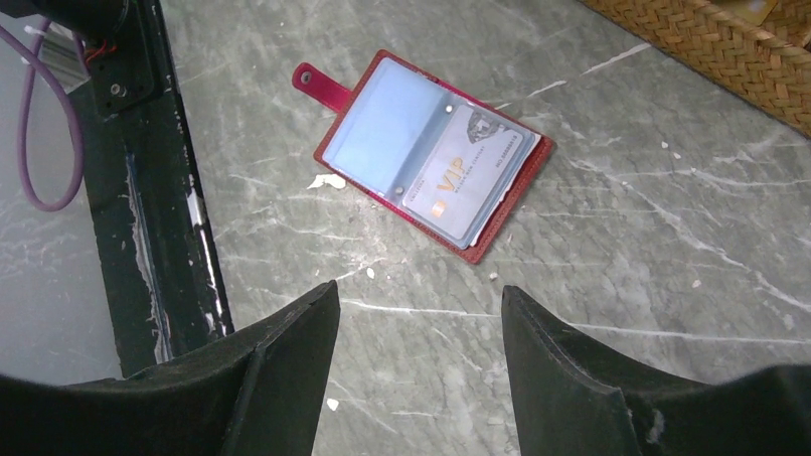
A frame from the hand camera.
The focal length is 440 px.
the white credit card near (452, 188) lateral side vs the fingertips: Right
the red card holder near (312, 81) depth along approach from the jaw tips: 23.6 centimetres
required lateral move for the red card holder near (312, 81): Left
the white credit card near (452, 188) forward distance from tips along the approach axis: 14.9 centimetres
